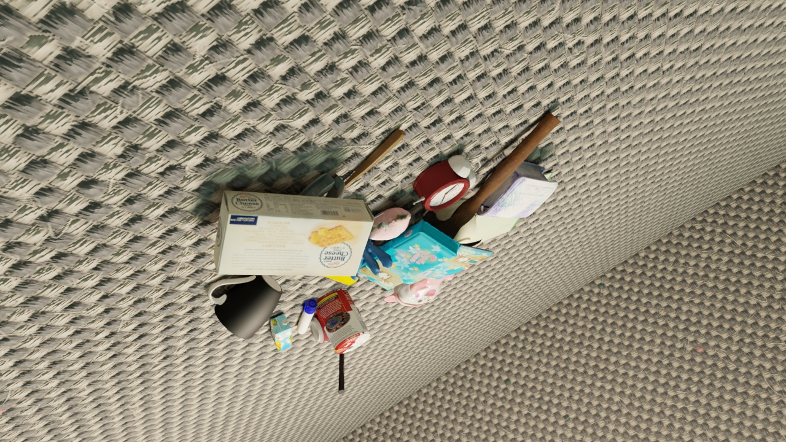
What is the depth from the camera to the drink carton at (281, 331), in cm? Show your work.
Edges: (274, 314), (288, 348)
Real span parallel to the image plane ≈ 8.1 cm
Span in the image = √((288 - 274)² + (348 - 314)²) = 37 px
Focal length ≈ 560 px
Distance = focal length · real span / span in the image = 560 · 8.1 / 37 = 122.6 cm
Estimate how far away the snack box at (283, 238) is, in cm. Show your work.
Edges: (217, 232), (368, 240)
Real span parallel to the image plane ≈ 21.4 cm
Span in the image = √((368 - 217)² + (240 - 232)²) = 151 px
Distance = focal length · real span / span in the image = 560 · 21.4 / 151 = 79.4 cm
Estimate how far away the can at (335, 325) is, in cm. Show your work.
Edges: (310, 328), (366, 328)
Real span parallel to the image plane ≈ 13.3 cm
Span in the image = 366 - 310 = 56 px
Distance = focal length · real span / span in the image = 560 · 13.3 / 56 = 133.0 cm
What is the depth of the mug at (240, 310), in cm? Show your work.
Edges: (208, 293), (281, 293)
Real span parallel to the image plane ≈ 12.7 cm
Span in the image = 281 - 208 = 73 px
Distance = focal length · real span / span in the image = 560 · 12.7 / 73 = 97.4 cm
